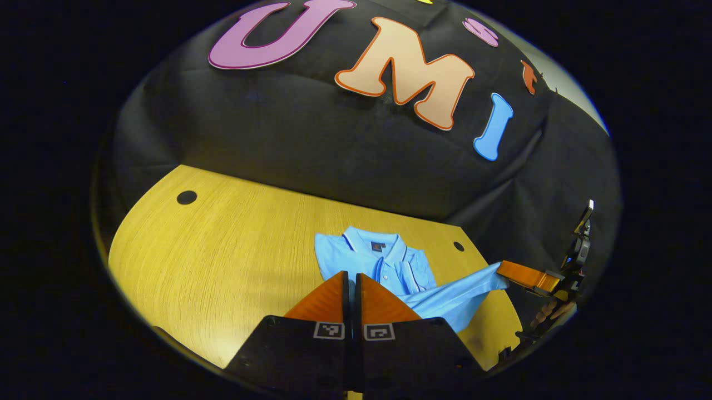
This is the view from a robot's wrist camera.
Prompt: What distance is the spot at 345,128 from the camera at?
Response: I'd say 35.7 cm.

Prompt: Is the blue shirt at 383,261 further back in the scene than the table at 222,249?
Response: yes

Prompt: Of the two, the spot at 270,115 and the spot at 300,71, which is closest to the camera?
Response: The spot at 300,71, I think.

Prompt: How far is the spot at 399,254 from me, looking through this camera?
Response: The depth is 37.2 cm.

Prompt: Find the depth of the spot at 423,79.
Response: The spot at 423,79 sits about 29.7 cm away.

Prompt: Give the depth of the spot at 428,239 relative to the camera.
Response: Its depth is about 48.9 cm.

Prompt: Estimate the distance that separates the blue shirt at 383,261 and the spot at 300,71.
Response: 47.3 cm or so.

